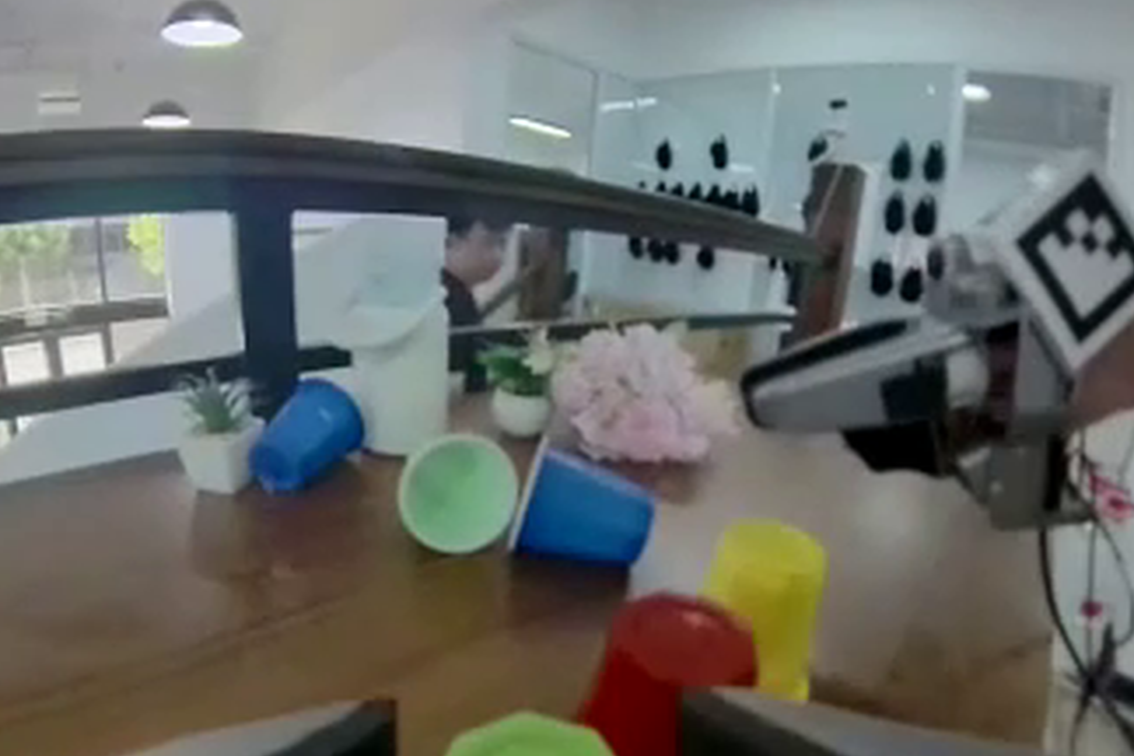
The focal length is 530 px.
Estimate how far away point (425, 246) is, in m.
0.421
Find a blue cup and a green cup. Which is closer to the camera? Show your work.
Blue cup: at (316, 425), depth ≈ 39.0 cm
Green cup: at (456, 481), depth ≈ 32.9 cm
Comparison: 32.9 < 39.0
Closer: green cup
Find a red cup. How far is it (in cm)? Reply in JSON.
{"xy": [666, 645], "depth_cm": 15.7}
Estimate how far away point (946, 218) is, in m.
2.523
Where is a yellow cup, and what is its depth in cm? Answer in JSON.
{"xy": [768, 568], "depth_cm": 20.1}
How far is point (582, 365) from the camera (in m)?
0.466
